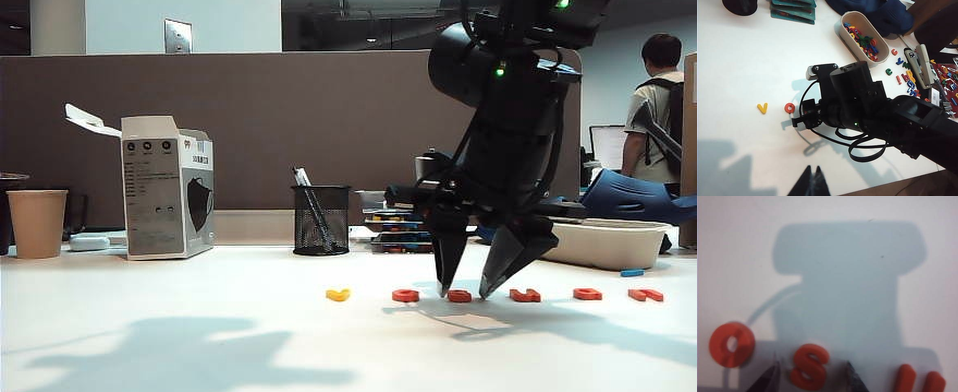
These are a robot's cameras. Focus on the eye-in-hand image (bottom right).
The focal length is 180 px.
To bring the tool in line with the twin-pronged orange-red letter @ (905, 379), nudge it right.
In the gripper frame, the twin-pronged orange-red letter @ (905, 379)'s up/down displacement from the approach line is 0.7 centimeters down.
